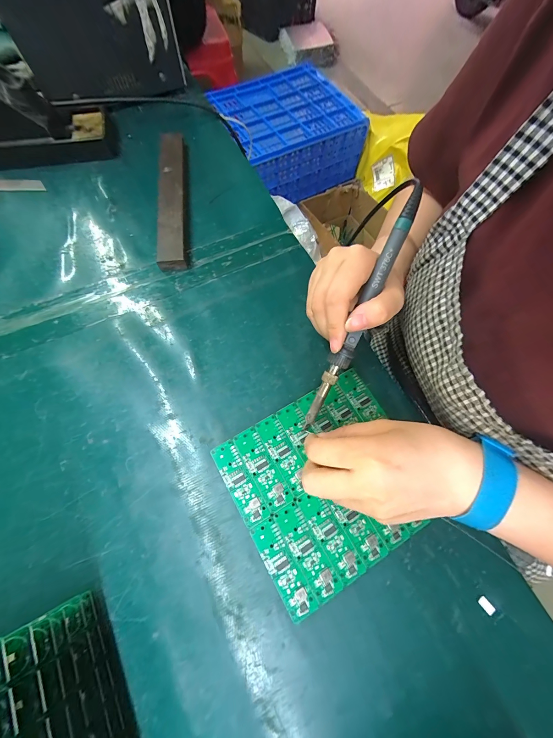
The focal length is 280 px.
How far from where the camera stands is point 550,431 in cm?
15.9

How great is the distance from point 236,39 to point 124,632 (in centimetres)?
236.6

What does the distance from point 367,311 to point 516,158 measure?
121 millimetres

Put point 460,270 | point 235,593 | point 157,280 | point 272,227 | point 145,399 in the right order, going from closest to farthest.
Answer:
point 460,270, point 235,593, point 145,399, point 157,280, point 272,227

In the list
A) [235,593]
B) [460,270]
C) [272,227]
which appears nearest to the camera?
[460,270]

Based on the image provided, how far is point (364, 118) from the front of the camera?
0.94 meters

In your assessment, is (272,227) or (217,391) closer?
(217,391)

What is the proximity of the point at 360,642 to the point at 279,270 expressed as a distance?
340mm

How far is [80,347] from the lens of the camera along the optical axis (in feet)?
0.90

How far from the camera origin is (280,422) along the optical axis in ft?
0.81

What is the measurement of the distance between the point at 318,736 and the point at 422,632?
97 mm

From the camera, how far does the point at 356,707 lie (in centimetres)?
19.1

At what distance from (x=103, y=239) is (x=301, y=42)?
2.44 metres

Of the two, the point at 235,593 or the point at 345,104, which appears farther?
the point at 345,104

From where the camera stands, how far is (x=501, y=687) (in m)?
0.20

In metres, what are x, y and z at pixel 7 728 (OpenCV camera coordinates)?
(-0.129, 0.173, 0.133)

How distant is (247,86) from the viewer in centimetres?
96.7

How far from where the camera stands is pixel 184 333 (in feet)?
0.94

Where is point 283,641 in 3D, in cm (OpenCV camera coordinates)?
(0.5, 19.9, 20.2)

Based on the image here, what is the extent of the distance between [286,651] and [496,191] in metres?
0.35

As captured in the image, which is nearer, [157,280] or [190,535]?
[190,535]

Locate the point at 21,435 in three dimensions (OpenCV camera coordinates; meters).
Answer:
(-0.227, 0.059, 0.246)

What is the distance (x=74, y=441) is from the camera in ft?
0.81
